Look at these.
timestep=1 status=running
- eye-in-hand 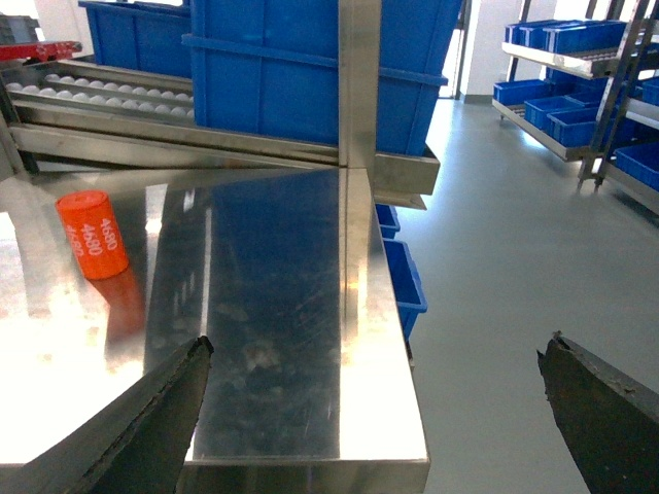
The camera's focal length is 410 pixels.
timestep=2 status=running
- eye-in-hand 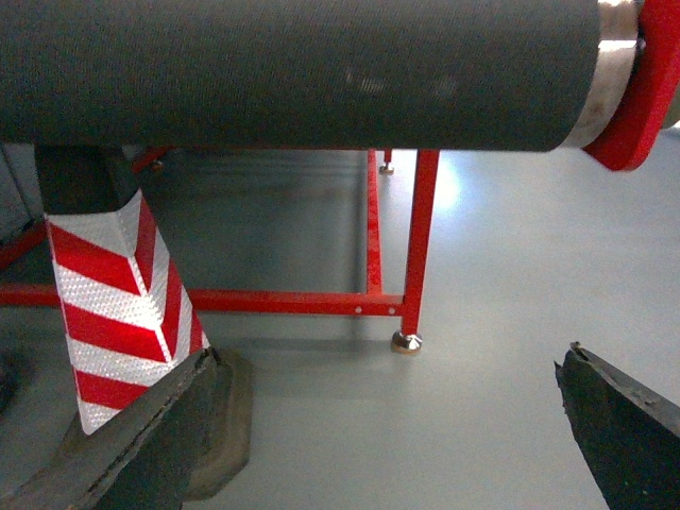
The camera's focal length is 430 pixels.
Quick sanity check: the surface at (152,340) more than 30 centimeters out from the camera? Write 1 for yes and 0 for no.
1

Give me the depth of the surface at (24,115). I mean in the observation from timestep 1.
approx. 74.8 centimeters

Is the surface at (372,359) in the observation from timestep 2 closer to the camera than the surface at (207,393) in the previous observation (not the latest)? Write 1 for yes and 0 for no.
0

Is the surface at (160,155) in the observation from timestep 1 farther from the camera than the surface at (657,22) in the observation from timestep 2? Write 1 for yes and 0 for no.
1

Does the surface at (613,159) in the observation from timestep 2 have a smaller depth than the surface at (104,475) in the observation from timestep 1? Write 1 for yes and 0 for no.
0

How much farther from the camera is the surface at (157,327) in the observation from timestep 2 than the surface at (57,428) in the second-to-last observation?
42.0 centimeters

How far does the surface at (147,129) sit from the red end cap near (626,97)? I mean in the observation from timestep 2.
approx. 26.7 centimeters

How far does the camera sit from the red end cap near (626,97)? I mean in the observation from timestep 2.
approx. 22.8 centimeters

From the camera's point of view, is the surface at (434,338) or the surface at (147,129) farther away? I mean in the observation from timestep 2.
the surface at (434,338)

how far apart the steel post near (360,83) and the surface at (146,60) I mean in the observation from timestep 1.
approx. 81.3 centimeters

